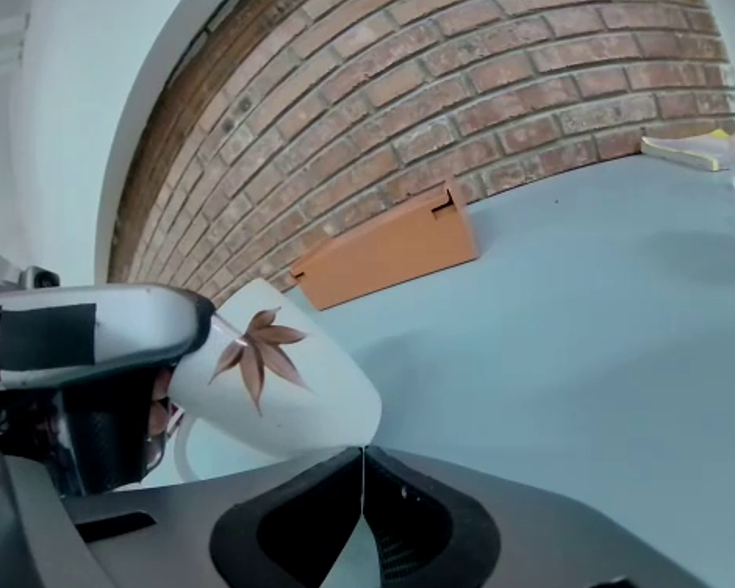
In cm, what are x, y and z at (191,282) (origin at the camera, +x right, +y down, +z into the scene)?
(-69.0, -6.8, 80.9)

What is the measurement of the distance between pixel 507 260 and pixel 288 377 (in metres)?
0.22

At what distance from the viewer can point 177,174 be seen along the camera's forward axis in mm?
568

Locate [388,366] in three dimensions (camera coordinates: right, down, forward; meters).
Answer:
(0.017, 0.057, 0.179)

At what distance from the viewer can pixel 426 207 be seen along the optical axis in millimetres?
231

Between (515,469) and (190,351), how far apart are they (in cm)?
14.1

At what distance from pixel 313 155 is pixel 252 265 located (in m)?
0.37

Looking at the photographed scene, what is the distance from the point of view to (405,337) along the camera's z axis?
0.654ft

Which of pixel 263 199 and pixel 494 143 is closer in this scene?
pixel 494 143

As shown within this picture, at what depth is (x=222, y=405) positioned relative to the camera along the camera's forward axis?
3.04 inches

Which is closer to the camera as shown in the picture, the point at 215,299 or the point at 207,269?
the point at 207,269

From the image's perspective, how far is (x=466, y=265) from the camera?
247 mm

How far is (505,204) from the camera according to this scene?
0.35 metres

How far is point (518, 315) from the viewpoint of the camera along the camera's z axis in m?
0.15

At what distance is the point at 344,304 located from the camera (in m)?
0.33

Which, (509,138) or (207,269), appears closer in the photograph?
(509,138)

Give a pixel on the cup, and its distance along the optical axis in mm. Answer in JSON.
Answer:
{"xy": [280, 382], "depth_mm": 100}

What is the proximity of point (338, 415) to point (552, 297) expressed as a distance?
0.539 feet

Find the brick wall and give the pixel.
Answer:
(507, 77)
